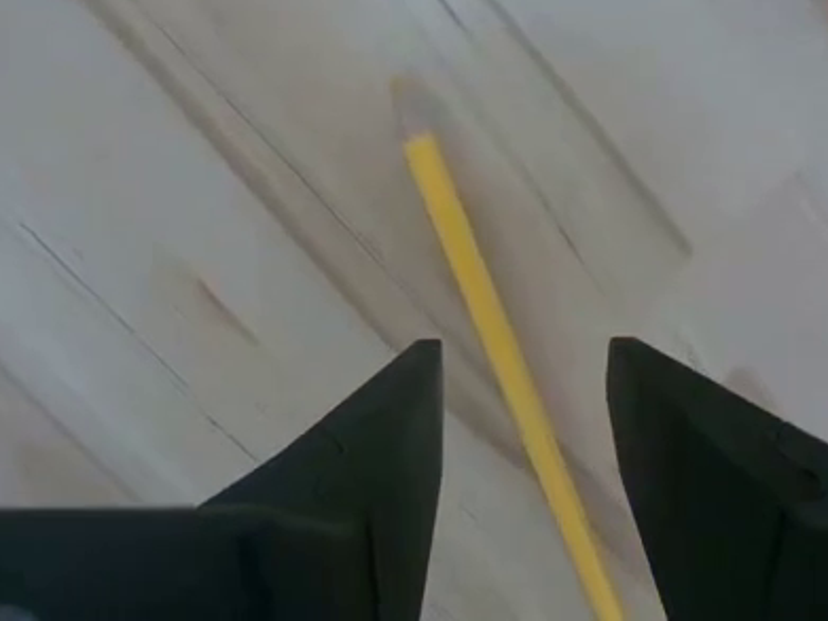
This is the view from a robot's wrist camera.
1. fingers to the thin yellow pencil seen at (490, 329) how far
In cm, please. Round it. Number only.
6
